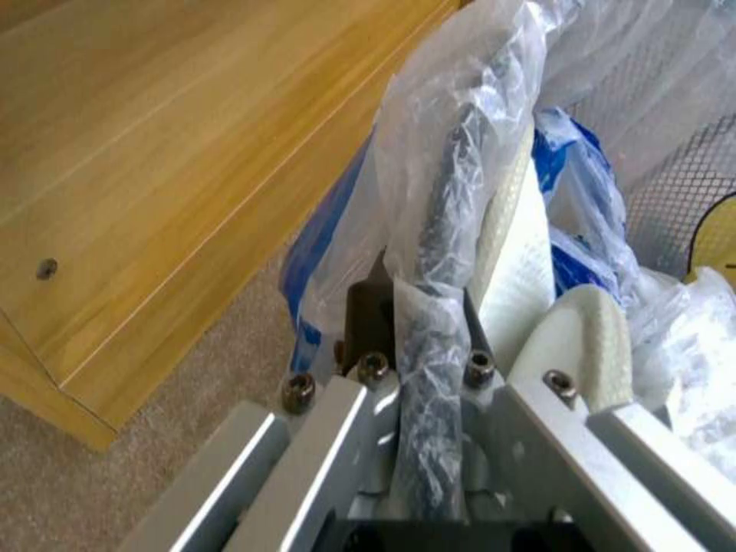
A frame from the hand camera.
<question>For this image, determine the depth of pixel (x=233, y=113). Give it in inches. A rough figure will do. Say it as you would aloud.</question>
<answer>Fourteen inches.</answer>
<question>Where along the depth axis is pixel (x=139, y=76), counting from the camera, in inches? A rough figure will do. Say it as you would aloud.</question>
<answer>Fourteen inches.</answer>
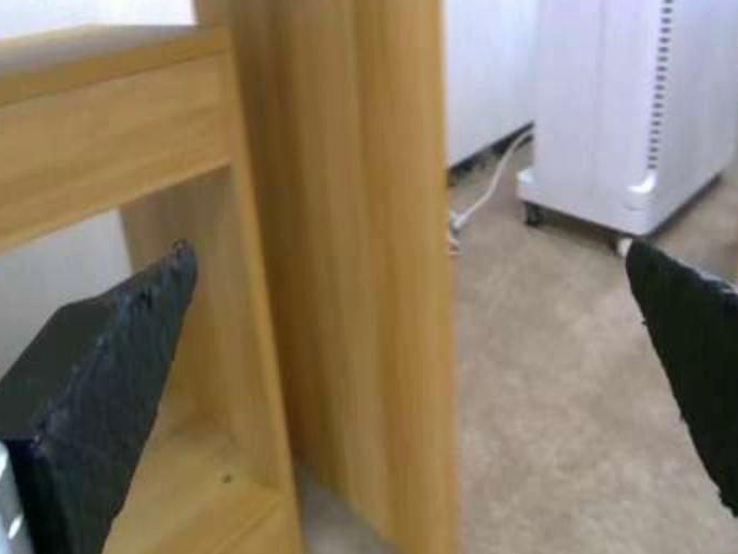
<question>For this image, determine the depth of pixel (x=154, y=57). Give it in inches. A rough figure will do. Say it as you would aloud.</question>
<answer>Seventeen inches.</answer>
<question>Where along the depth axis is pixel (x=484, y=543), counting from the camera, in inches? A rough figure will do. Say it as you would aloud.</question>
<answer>Twenty-six inches.</answer>
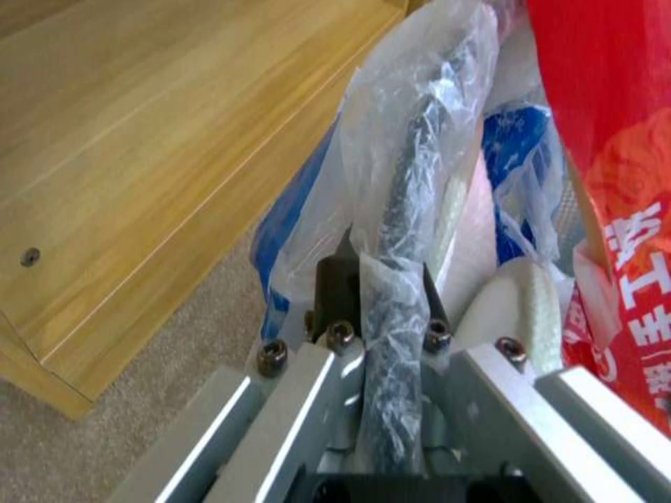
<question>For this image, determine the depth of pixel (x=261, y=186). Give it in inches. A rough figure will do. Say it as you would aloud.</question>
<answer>Sixteen inches.</answer>
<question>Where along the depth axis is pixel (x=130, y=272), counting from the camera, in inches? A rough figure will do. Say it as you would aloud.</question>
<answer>Twelve inches.</answer>
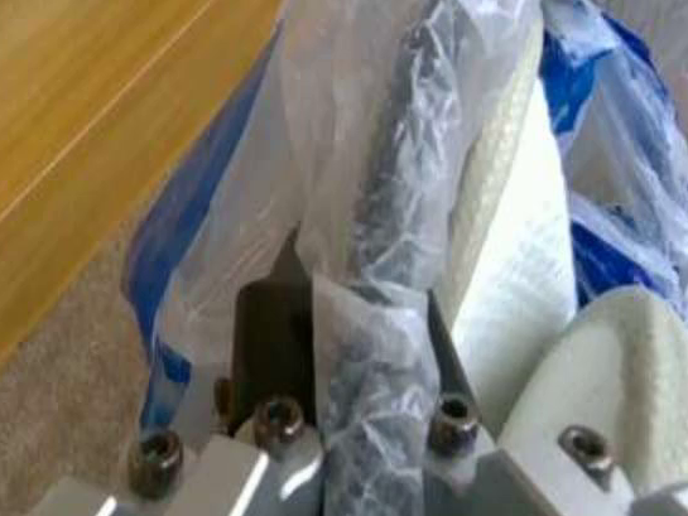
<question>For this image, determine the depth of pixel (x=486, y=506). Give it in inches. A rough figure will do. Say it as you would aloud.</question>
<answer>Four inches.</answer>
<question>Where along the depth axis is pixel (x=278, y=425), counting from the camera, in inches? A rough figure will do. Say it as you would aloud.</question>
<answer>Four inches.</answer>
